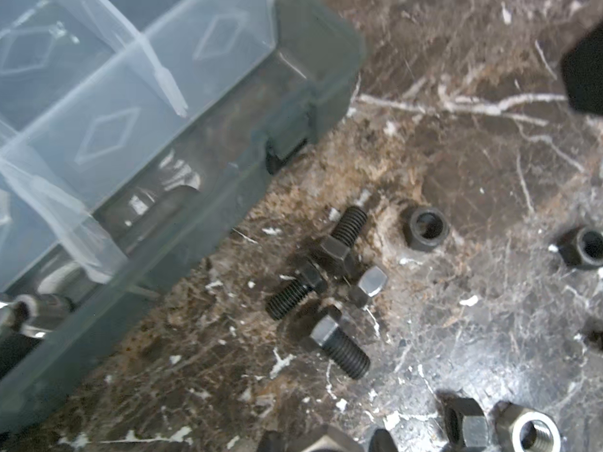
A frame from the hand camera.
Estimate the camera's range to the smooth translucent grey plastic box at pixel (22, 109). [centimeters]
About 18 cm.

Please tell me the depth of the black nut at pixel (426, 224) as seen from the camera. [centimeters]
Estimated at 18 cm.

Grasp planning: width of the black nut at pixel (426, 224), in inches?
I'd put it at 1 in.

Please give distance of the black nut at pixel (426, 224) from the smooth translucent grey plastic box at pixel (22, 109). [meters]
Just about 0.23 m.

